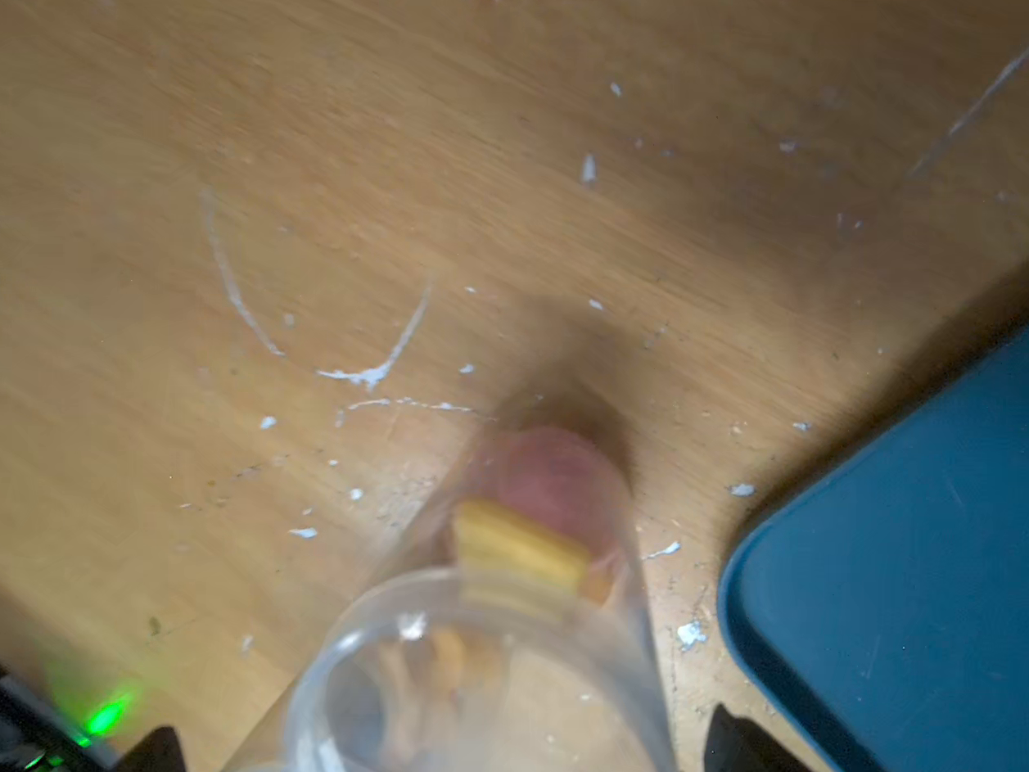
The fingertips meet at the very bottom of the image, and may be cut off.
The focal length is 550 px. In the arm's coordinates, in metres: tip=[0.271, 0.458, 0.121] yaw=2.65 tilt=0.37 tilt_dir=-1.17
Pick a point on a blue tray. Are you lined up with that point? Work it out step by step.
Blue tray: at (968, 610)
Where the gripper would land: (533, 516)
Error right in the picture ~ 0.131 m
Error up in the picture ~ -0.012 m
Picture right, in the arm's axes = (cos(yaw), sin(yaw)) = (cos(2.65), sin(2.65)) = (-0.882, 0.472)
Picture up, in the arm's axes = (-sin(yaw), cos(yaw)) = (-0.472, -0.882)
Move = error right * picture right + error up * picture up = 0.131 * (-0.882, 0.472) + (-0.012) * (-0.472, -0.882) = (-0.110, 0.072) m
Target = tip + move = (0.271, 0.458) + (-0.110, 0.072) = (0.161, 0.530) m
Length of the move = sqrt((-0.110)**2 + 0.072**2) = 0.131 m
Lined up (within 0.02 m)? 0.131 >= 0.02, so no
